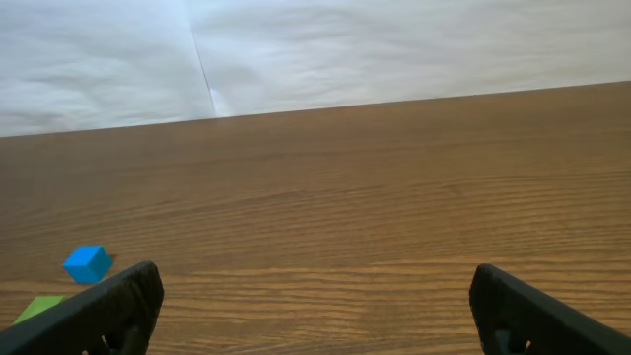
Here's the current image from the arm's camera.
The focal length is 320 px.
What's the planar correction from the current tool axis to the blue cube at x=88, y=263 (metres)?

Left 0.223 metres, then down 0.145 metres.

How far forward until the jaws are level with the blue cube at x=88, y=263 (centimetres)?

15.9 centimetres.

